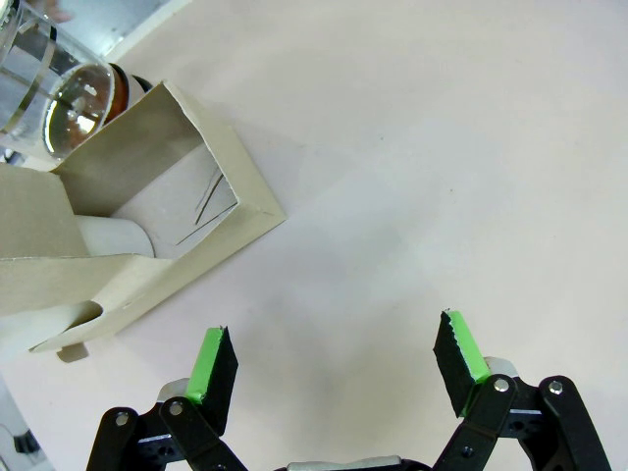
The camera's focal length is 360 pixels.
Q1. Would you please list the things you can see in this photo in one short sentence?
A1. I can see a cardboard carrier, a clear glass container, white cylindrical objects, and a black and green gripper on a pale surface.

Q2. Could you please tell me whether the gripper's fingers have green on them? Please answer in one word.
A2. Yes

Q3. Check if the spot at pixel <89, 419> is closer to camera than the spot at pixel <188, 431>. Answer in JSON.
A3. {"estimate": false}

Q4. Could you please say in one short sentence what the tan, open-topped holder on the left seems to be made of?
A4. It seems to be made of cardboard.

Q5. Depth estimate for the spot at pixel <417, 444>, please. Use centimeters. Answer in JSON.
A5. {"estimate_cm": 22.2}

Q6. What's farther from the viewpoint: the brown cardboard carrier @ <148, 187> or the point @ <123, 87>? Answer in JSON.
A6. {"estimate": "brown cardboard carrier"}

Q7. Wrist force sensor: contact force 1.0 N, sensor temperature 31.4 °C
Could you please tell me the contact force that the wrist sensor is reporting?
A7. 1.0 N

